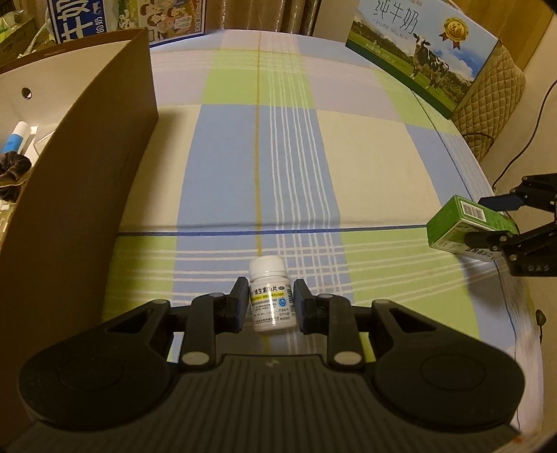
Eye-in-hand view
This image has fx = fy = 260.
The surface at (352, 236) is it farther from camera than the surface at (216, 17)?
no
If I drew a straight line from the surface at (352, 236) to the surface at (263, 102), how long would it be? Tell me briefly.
Close to 198 millimeters.
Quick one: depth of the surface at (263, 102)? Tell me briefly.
I'd say 302 millimeters.
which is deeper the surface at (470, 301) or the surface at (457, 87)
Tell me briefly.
The surface at (457, 87), I'd say.
